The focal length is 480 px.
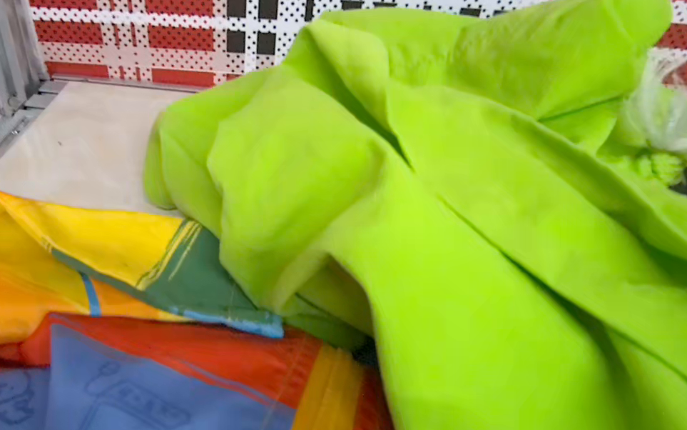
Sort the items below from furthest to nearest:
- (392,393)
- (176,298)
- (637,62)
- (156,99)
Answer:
1. (156,99)
2. (637,62)
3. (176,298)
4. (392,393)

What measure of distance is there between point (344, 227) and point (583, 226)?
0.084m

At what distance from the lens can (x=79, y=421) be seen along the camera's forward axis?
0.413 ft

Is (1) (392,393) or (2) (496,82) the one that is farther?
(2) (496,82)

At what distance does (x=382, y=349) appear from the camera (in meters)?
0.142

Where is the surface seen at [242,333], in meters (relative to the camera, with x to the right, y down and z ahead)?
(-0.037, 0.040, 0.170)

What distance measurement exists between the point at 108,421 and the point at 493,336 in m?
0.114

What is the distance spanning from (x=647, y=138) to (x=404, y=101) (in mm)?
123

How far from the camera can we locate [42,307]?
153 mm

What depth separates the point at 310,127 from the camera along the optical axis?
0.586ft

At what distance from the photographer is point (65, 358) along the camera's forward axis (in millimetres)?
137

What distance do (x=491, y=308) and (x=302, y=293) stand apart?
5.9 centimetres

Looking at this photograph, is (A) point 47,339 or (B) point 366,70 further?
(B) point 366,70

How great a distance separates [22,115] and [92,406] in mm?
396

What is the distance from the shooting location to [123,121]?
386mm

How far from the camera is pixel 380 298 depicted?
0.142 m

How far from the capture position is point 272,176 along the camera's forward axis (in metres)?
0.173

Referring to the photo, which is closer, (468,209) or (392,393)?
(392,393)

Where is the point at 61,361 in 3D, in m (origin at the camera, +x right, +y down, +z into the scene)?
(-0.087, 0.043, 0.136)

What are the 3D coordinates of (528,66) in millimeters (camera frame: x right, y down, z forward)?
(82, -64, 240)

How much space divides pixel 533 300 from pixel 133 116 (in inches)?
13.81

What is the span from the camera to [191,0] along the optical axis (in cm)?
44.0

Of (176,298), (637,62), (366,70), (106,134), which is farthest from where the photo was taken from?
(106,134)
